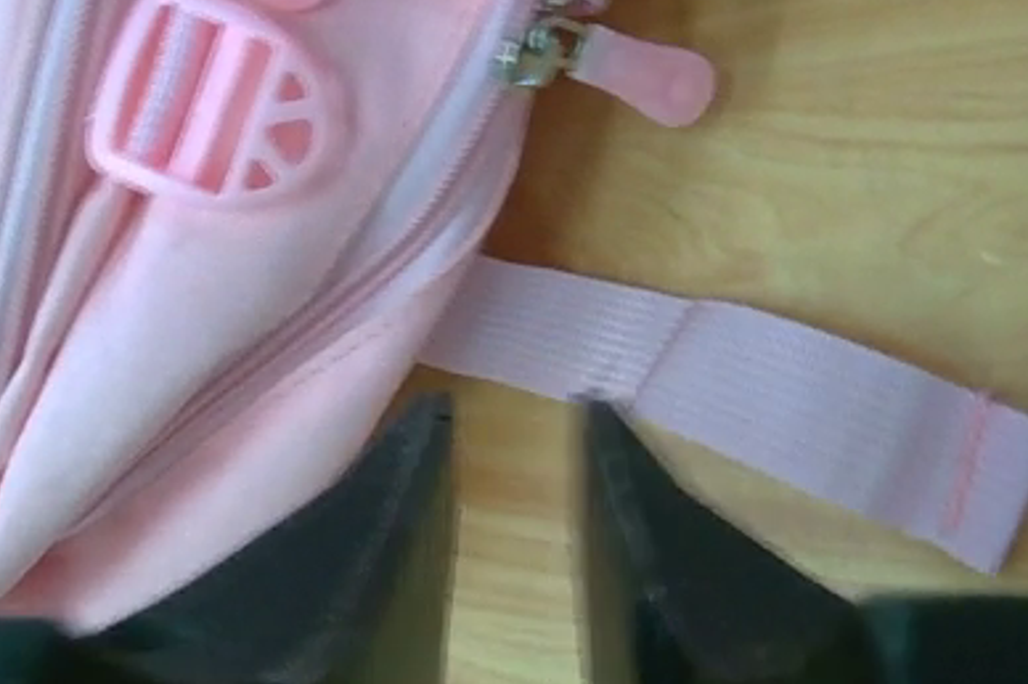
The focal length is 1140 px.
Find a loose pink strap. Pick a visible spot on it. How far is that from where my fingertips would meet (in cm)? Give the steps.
Where the fingertips would meet: pixel (472, 428), depth: about 14.9 cm
Loose pink strap: pixel (756, 388), depth: about 20.9 cm
Forward = object depth - fingertip depth = 20.9 - 14.9 = 6.0 cm
Right of the fingertips: about 5.0 cm
Down from the fingertips: about 0.0 cm
Straight-line distance = sqrt(forward^2 + right^2 + down^2) = sqrt(6.0^2 + 5.0^2 + 0.0^2) = 7.8 cm
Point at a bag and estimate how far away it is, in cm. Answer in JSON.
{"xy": [17, 194], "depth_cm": 19.3}
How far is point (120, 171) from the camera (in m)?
0.185
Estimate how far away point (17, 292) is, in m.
0.197
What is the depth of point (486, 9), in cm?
18.3
